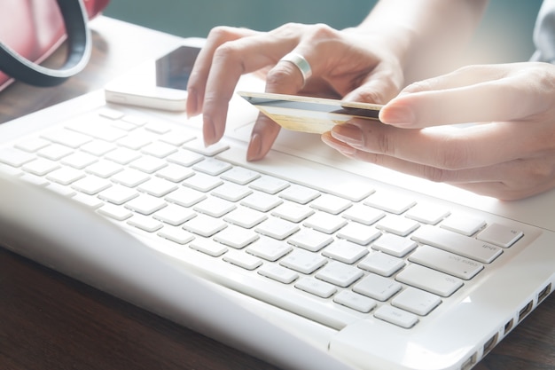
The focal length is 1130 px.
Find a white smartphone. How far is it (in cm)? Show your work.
Pixel: (156, 82)
Edge pixels: (108, 101), (199, 50)
Size in pixels = √((199 - 108)² + (101 - 50)²) = 104 px
Actual size ≈ 6.3 cm
Distance = focal length × actual size / size in pixels = 1130 × 6.3 / 104 = 68.5 cm
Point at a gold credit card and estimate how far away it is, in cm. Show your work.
Pixel: (308, 111)
Edge pixels: (239, 93), (376, 116)
Size in pixels = √((376 - 239)² + (116 - 93)²) = 139 px
Actual size ≈ 6.4 cm
Distance = focal length × actual size / size in pixels = 1130 × 6.4 / 139 = 52.0 cm
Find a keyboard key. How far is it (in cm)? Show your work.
Pixel: (457, 244)
Edge pixels: (416, 232), (498, 255)
Size in pixels = √((498 - 416)² + (255 - 232)²) = 85 px
Actual size ≈ 3.9 cm
Distance = focal length × actual size / size in pixels = 1130 × 3.9 / 85 = 51.8 cm
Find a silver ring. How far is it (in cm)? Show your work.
Pixel: (299, 65)
Edge pixels: (286, 54), (310, 75)
Size in pixels = √((310 - 286)² + (75 - 54)²) = 32 px
Actual size ≈ 1.8 cm
Distance = focal length × actual size / size in pixels = 1130 × 1.8 / 32 = 63.6 cm
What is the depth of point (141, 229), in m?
0.518
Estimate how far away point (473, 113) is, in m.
0.522
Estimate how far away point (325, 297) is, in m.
0.471
